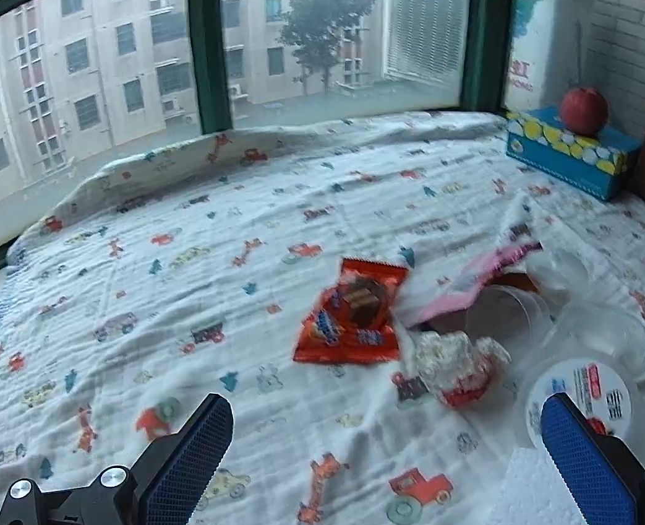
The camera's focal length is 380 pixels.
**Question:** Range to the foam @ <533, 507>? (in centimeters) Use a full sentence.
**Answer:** Looking through the camera, the foam @ <533, 507> is about 15.7 cm away.

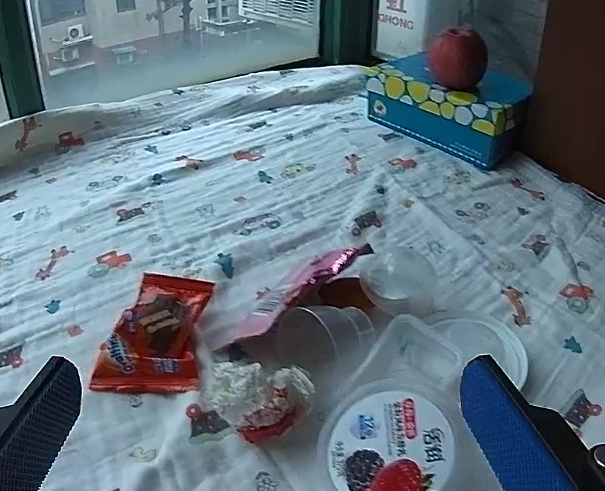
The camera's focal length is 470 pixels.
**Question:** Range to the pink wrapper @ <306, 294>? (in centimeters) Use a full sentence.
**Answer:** Looking through the camera, the pink wrapper @ <306, 294> is about 33.5 cm away.

